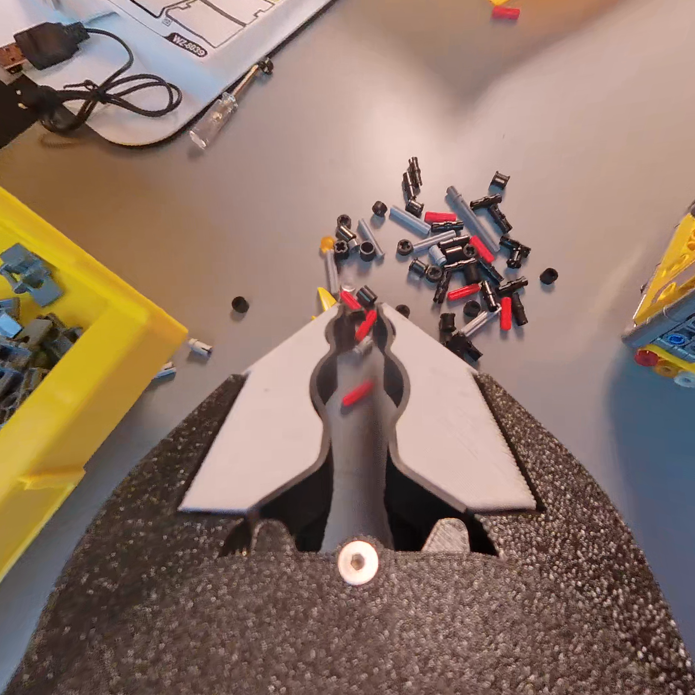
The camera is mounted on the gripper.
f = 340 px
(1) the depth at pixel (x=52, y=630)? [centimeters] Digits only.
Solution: 5.1
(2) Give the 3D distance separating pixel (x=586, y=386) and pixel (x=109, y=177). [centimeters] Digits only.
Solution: 26.8
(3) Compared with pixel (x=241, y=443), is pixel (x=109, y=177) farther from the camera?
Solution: yes
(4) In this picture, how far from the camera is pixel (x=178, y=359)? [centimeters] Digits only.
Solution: 16.9
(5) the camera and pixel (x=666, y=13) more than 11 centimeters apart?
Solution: yes
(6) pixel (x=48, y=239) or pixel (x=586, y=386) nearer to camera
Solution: pixel (x=48, y=239)
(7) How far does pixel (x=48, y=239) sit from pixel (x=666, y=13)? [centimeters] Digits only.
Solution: 35.4
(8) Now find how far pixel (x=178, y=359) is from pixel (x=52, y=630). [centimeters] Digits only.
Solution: 12.8
